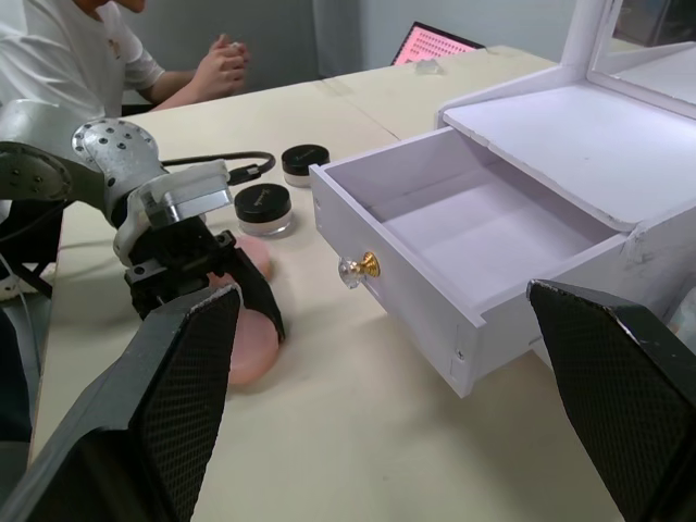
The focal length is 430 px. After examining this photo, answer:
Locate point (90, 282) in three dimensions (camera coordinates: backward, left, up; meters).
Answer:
(-0.351, 0.212, -0.023)

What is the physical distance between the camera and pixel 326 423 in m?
0.248

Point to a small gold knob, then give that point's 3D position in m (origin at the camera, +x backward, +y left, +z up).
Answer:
(360, 269), at (-0.211, -0.006, -0.007)

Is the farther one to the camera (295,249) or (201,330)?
(295,249)

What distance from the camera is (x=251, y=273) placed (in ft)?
0.970

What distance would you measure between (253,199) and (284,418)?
0.211m

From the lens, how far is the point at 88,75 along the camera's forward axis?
86.2 cm

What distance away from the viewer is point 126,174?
0.288 metres

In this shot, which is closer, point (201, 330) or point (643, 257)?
point (201, 330)

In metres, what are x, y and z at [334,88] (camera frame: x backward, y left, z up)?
(-0.692, 0.021, 0.268)

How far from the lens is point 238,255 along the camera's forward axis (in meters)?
0.297

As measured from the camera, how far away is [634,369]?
0.221ft

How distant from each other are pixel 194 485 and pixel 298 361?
21.2 cm

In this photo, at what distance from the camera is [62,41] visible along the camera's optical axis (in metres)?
0.786

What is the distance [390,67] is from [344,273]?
0.651m

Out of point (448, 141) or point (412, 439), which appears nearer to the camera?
point (412, 439)

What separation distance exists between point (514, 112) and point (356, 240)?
145 mm

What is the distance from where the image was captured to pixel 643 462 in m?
0.066
